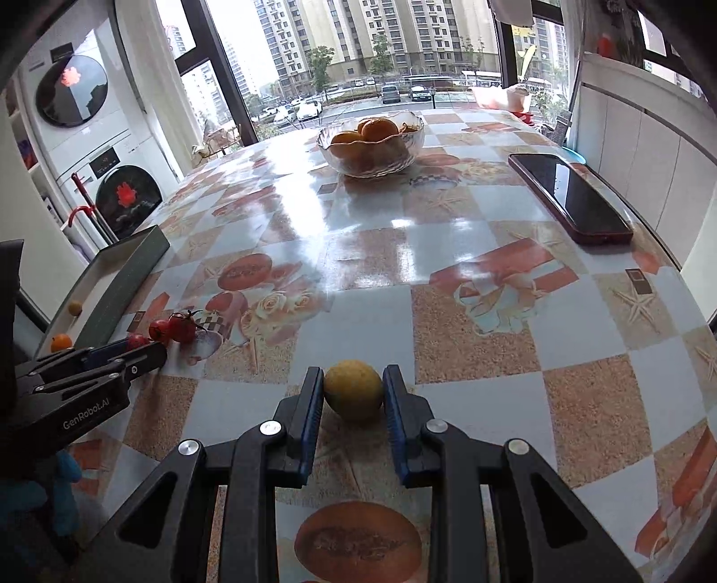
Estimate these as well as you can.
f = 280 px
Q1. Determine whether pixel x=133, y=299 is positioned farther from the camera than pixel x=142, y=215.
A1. No.

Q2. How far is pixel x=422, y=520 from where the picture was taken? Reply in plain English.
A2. 3.3 inches, roughly.

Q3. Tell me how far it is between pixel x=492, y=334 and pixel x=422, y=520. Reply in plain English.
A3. My estimate is 3.8 inches.

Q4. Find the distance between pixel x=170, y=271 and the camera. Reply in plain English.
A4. 10.1 inches.

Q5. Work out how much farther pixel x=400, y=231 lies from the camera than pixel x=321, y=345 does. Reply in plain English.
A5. 2.0 inches behind.

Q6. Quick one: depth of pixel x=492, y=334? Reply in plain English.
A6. Approximately 5.2 inches.

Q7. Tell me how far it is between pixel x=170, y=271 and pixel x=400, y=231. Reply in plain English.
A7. Looks like 9.6 inches.

